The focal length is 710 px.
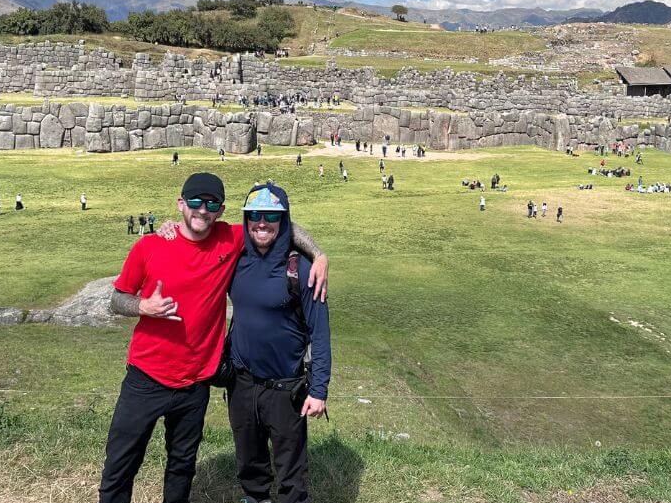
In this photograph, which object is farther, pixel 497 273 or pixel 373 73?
pixel 373 73

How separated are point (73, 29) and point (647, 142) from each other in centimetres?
6233

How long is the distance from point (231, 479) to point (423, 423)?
5479 mm

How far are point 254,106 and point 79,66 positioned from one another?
15733 millimetres

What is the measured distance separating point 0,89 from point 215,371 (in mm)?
56101

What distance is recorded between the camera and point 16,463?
259 inches

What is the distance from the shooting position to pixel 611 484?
22.8ft

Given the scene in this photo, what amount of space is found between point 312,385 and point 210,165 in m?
34.0

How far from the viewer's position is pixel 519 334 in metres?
16.0

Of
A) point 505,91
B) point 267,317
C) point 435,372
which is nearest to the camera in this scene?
point 267,317

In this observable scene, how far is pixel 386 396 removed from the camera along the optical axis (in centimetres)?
1218

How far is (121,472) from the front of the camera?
16.4ft

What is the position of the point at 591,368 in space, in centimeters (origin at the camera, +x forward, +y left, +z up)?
(1439, -537, -246)

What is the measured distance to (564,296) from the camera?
61.3ft

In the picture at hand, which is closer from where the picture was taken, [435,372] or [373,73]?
[435,372]

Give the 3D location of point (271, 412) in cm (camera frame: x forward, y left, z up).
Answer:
(509, 45, -115)

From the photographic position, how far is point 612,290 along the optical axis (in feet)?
63.1

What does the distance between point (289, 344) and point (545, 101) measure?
5756cm

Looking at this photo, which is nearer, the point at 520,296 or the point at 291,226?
the point at 291,226

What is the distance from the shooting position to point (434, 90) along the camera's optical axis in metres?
60.3

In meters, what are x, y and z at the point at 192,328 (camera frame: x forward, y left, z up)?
(4.94, 0.97, -0.53)

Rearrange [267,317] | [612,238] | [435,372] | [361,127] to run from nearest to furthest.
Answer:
[267,317] < [435,372] < [612,238] < [361,127]

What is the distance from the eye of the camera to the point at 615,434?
39.1 feet
